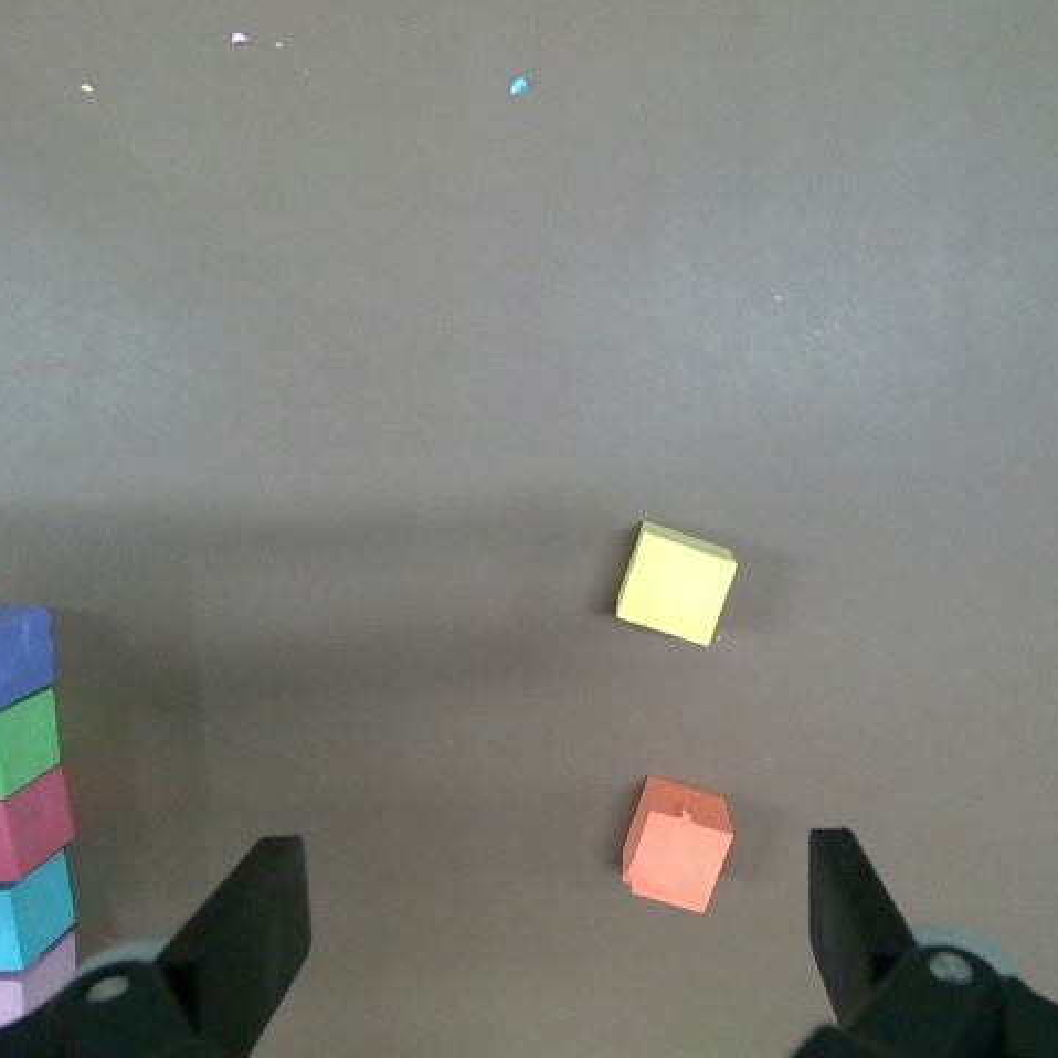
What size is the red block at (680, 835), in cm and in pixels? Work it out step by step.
Actual size ≈ 7.9 cm
Edges: (659, 899), (696, 788)
Apparent size = √((696 − 659)² + (899 − 788)²) = 117 px
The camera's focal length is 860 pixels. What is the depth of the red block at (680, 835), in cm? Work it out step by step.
Distance from the camera = focal length × actual size ÷ apparent size = 860 × 7.9 ÷ 117 = 58.1 cm
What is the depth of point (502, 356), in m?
0.585
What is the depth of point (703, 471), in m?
0.593
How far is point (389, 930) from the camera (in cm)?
65.1
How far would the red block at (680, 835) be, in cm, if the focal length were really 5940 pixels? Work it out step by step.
Distance from the camera = focal length × actual size ÷ apparent size = 5940 × 7.9 ÷ 117 = 401.1 cm
